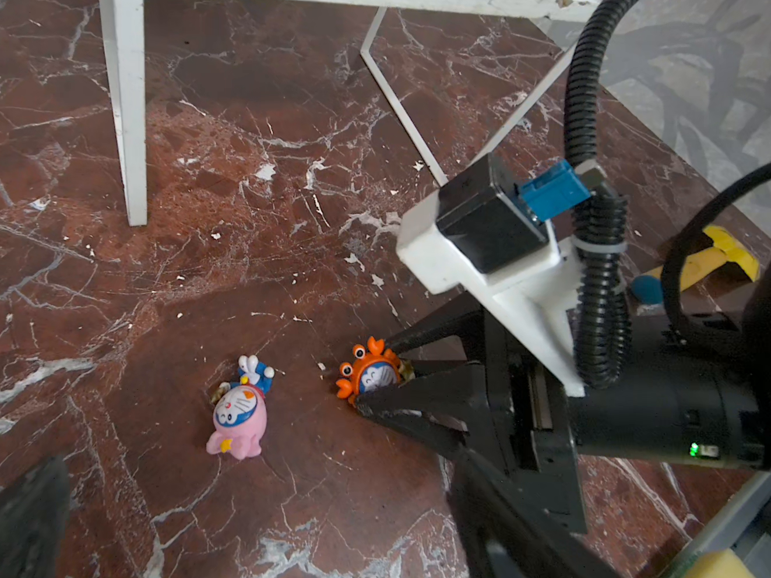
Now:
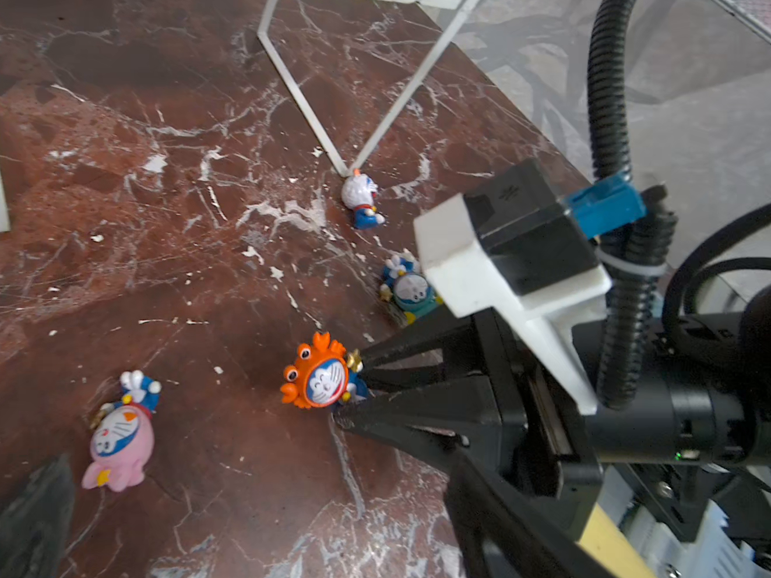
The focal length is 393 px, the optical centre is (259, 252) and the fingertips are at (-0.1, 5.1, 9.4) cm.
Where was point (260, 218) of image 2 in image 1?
[362, 227]
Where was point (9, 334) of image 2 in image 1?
[145, 312]
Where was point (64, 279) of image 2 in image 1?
[189, 269]
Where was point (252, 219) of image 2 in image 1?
[353, 227]
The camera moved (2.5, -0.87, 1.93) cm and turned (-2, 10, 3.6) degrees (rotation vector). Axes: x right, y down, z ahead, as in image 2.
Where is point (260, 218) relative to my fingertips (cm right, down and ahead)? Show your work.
In image 1: (362, 227)
Lens distortion: small
Without the rotation = (362, 227) rotated by (2, -10, -3.6) degrees = (289, 210)
Parallax in x = 289 − 260 = 29 px
Pixels from centre = 289 − 259 = 30 px
Depth = (focal length × move right − pixels from centre × move ahead) ÷ parallax = (393 × 2.5 − 30 × 1.93) ÷ 29 = (982.5 − 57.9) ÷ 29 = 924.6 ÷ 29 = 31.9 cm
Right of the camera ≈ 0.1 cm
Down from the camera ≈ -2.6 cm
Offset = (right, down, depth) − fingertips = (0.1, -2.6, 31.9) − (-0.1, 5.1, 9.4) = (0.2, -7.7, 22.5) cm
Between the fingers? no
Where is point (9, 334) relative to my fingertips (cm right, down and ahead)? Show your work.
In image 1: (145, 312)
Lens distortion: small
Without the rotation = (145, 312) rotated by (2, -10, -3.6) degrees = (71, 311)
Parallax in x = 71 − 9 = 62 px
Pixels from centre = 71 − 259 = -188 px
Depth = (focal length × move right − pixels from centre × move ahead) ÷ parallax = (393 × 2.5 − (-188) × 1.93) ÷ 62 = (982.5 − (-362.84)) ÷ 62 = 1345.34 ÷ 62 = 21.7 cm
Right of the camera ≈ -13.8 cm
Down from the camera ≈ 4.2 cm
Offset = (right, down, depth) − fingertips = (-13.8, 4.2, 21.7) − (-0.1, 5.1, 9.4) = (-13.7, -0.9, 12.3) cm
Between the fingers? no
